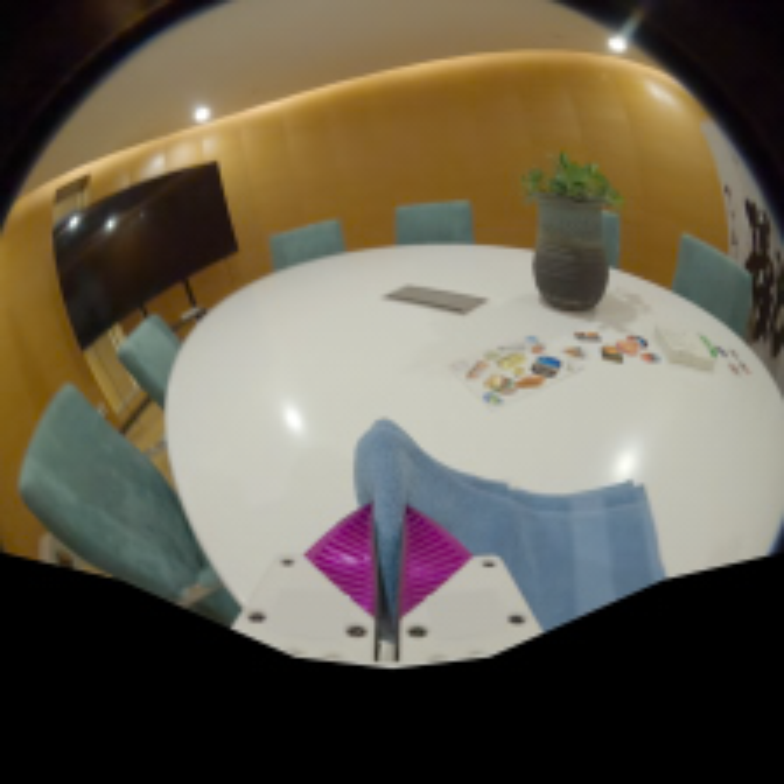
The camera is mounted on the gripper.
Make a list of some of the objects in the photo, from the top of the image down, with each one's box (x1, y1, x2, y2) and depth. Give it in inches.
1. green plant: [522, 150, 623, 210], 16.5 in
2. dark gray vase: [532, 196, 609, 312], 21.5 in
3. teal chair: [396, 200, 472, 245], 64.2 in
4. teal chair: [602, 210, 620, 270], 40.3 in
5. teal chair: [270, 220, 346, 270], 70.1 in
6. gray flat panel: [385, 287, 486, 315], 31.3 in
7. teal chair: [119, 315, 182, 410], 39.0 in
8. sticker sheet: [452, 336, 584, 410], 19.1 in
9. colorful sticker: [532, 357, 560, 378], 19.1 in

